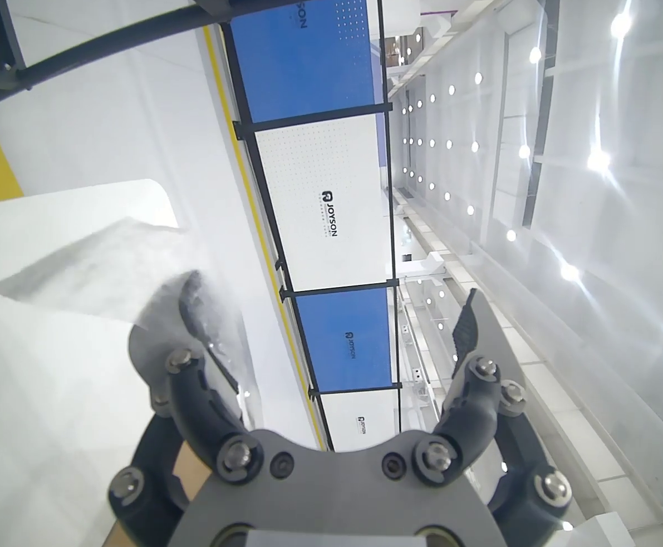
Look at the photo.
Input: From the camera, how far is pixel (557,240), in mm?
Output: 7521mm.
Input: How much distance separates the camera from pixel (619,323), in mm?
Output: 5931mm.
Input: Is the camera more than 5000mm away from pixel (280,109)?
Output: No.
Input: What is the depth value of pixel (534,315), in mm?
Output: 8428mm.
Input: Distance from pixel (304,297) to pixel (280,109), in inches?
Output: 65.3in.
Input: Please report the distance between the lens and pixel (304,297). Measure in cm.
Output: 272.3cm.
